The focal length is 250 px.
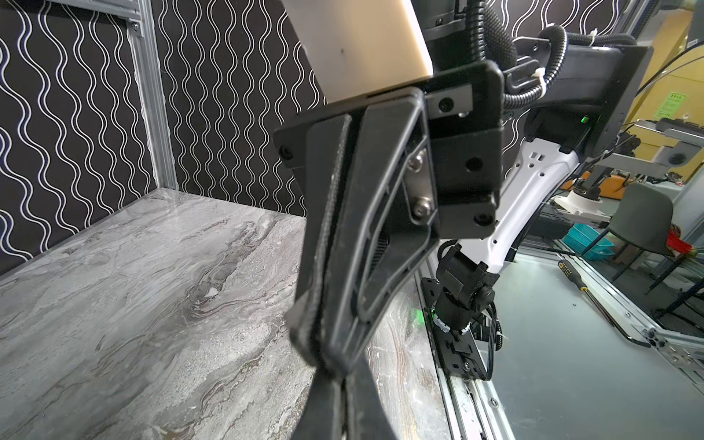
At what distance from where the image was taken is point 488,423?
1.132 ft

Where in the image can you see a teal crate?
(589, 241)

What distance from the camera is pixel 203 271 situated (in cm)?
47.8

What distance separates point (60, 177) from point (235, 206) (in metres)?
0.33

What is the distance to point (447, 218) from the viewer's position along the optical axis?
4.49 inches

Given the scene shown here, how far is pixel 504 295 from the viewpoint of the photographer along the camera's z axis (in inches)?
22.40

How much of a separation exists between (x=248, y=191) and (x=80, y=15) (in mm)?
459

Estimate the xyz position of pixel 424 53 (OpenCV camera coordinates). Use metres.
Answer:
(0.029, -0.053, 0.092)

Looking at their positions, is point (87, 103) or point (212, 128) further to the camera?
point (212, 128)

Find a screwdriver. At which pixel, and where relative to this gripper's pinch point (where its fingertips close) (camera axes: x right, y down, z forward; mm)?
(571,275), offset (612, 127, 574)

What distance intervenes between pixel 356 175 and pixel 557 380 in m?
0.57

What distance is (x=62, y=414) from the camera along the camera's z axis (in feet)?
0.90

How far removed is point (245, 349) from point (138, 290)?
217mm

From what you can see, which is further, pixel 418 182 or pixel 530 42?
pixel 530 42

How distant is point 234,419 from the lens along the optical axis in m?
0.30

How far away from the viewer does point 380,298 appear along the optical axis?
3.08 inches

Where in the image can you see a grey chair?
(644,219)

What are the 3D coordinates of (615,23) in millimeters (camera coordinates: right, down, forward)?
(533, -335, 483)

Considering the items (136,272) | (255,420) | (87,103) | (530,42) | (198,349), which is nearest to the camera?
(530,42)

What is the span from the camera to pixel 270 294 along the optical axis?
460 millimetres
